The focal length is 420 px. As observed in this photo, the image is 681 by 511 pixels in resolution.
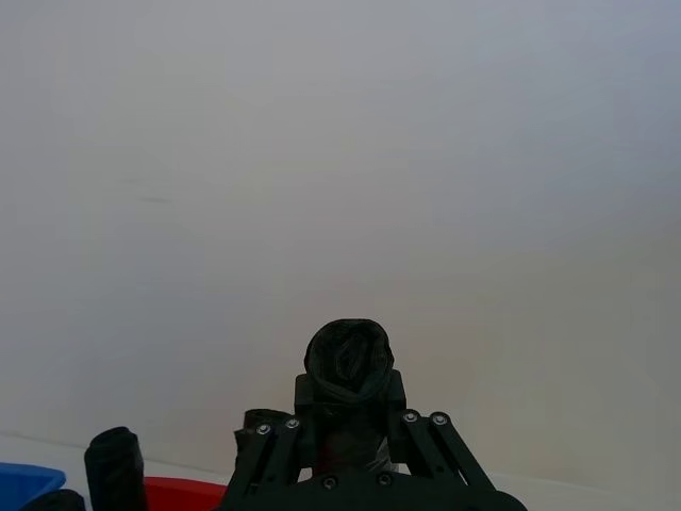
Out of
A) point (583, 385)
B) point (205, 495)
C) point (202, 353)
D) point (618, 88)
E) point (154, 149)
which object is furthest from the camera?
point (202, 353)

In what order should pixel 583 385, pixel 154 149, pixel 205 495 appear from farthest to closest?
pixel 154 149
pixel 205 495
pixel 583 385

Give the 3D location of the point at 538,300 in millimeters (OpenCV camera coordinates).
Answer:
(187, 42, 391)

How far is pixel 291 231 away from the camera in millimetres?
441

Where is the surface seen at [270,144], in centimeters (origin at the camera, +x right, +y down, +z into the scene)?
(-6.9, -11.4, 42.7)

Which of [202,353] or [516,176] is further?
[202,353]

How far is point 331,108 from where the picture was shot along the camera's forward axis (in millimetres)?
403

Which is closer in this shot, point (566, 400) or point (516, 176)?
point (516, 176)

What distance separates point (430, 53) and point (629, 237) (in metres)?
0.236

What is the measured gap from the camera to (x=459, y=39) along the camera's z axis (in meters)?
0.361

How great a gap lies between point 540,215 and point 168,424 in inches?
19.96

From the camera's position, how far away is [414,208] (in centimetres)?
40.2

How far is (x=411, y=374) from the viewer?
44.1 cm

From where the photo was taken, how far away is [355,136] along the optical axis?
15.85 inches

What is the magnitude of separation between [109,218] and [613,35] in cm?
53.4

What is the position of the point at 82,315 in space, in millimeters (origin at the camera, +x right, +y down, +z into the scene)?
(-330, 76, 535)

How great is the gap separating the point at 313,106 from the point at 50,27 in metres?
0.321

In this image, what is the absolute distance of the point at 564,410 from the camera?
16.01 inches

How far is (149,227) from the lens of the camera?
1.588 feet

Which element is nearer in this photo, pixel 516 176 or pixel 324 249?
pixel 516 176

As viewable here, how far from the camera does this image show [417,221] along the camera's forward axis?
0.405m

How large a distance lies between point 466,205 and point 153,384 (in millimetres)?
438

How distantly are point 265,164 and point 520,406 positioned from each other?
1.169 ft
